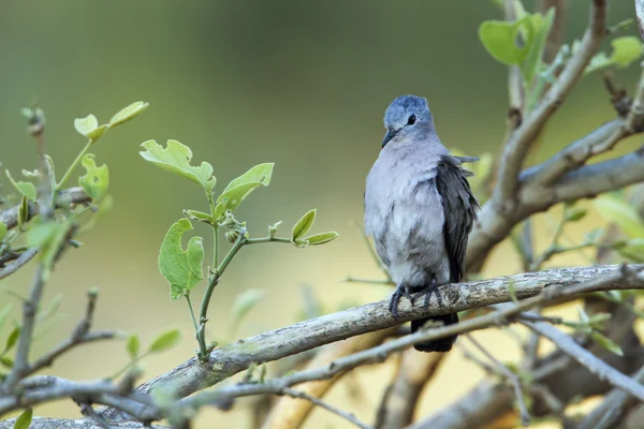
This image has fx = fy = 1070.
the spot at <445, 245> z-depth: 75.5 centimeters.
direct distance the perched bird located at <419, 209>–the spot at <398, 221>: 1.7 centimeters.
dist the spot at <549, 3> to the spot at <445, 245>: 25.4 centimeters.
the perched bird located at <419, 209> camera distance: 74.6 centimeters.
